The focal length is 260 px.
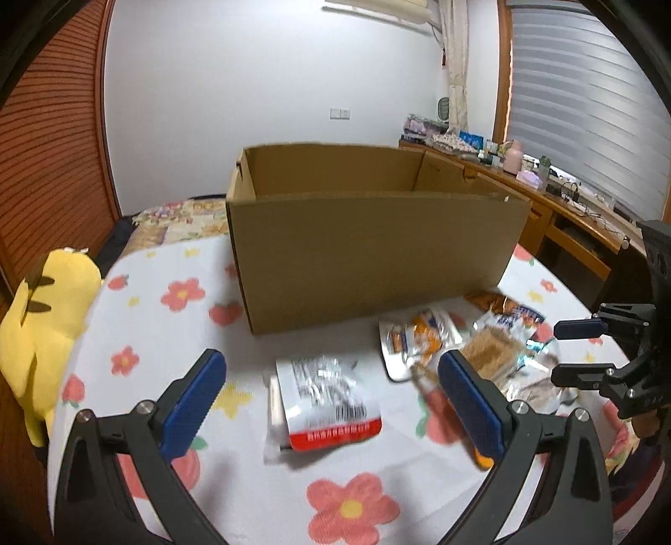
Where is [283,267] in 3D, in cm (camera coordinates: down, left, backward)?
(-0.7, 3.4, -17.4)

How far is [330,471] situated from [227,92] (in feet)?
6.782

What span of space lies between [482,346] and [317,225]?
16.1cm

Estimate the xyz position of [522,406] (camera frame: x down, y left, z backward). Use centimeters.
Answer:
(4.2, -6.3, -6.0)

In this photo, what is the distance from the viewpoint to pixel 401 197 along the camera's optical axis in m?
0.163

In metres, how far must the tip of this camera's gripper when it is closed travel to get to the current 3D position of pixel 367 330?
0.099

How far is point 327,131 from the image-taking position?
1.829 meters

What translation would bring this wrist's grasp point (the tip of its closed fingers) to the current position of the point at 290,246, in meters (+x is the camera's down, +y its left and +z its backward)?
(-0.055, 0.027, -0.035)

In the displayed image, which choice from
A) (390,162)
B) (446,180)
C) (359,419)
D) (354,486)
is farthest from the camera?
(390,162)

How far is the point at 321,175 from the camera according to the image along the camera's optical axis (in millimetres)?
363

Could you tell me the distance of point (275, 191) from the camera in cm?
35.7

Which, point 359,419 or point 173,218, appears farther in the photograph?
point 173,218

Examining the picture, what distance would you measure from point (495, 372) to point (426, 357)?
61mm

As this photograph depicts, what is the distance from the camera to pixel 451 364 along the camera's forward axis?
0.094 metres

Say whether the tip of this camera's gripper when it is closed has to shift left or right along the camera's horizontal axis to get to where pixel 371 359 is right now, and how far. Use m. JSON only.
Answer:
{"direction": "right", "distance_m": 0.031}

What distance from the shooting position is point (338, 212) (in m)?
0.159

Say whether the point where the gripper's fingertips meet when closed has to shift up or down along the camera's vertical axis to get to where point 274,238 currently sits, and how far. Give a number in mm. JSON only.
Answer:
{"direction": "up", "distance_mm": 60}

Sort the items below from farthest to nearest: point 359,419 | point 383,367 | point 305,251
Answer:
point 383,367 → point 305,251 → point 359,419

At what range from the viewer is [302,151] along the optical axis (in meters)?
0.336

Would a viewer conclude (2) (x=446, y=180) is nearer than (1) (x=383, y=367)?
No

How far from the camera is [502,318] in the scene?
0.216 metres

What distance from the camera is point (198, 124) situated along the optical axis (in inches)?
57.17

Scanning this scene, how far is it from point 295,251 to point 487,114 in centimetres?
216.3

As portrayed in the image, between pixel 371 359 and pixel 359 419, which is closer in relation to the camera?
pixel 359 419

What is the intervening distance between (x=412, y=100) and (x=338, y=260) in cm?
238.2

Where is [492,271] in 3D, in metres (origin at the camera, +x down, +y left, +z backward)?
(-0.007, -0.188, -0.262)

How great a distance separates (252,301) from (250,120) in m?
1.915
